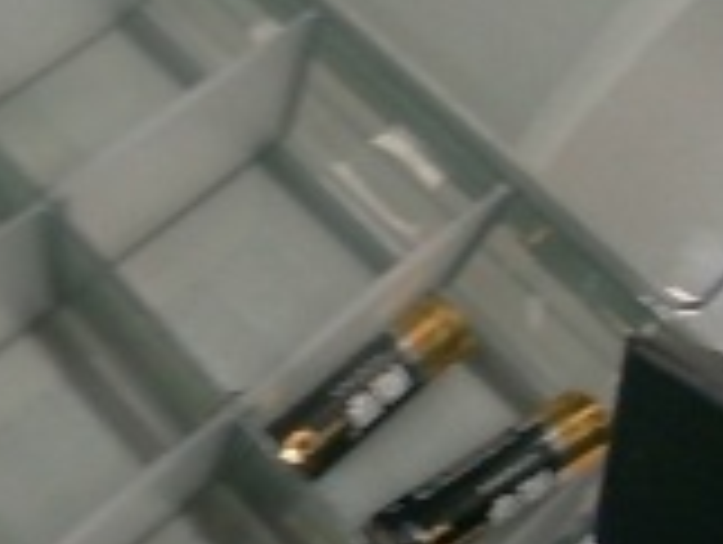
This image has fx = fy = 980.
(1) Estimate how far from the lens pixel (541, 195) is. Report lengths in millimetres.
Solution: 181 millimetres or so.
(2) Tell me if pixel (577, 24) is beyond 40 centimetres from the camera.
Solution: No
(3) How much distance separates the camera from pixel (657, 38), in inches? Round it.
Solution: That's 10 inches.
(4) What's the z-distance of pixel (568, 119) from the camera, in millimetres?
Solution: The depth is 241 millimetres.
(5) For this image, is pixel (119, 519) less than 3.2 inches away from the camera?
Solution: No
